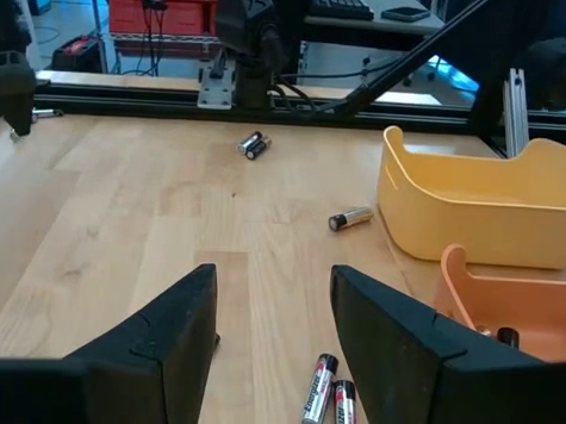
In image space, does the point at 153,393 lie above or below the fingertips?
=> In the image, the point at 153,393 is below the fingertips.
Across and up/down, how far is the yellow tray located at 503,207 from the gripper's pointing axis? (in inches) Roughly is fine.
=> To center the yellow tray located at 503,207 on the tool axis, the gripper moves 8 inches to the right and 2 inches down.
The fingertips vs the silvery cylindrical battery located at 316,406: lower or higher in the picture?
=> In the picture, the fingertips appear higher than the silvery cylindrical battery located at 316,406.
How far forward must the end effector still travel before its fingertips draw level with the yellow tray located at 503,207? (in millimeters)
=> The yellow tray located at 503,207 is 197 millimeters ahead.
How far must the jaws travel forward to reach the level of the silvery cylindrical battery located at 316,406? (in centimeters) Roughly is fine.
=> 9 centimeters in the pointing direction.
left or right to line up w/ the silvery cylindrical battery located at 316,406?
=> right
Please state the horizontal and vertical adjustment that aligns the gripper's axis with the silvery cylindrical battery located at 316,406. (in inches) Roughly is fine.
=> Move 1 inch to the right and 6 inches down.
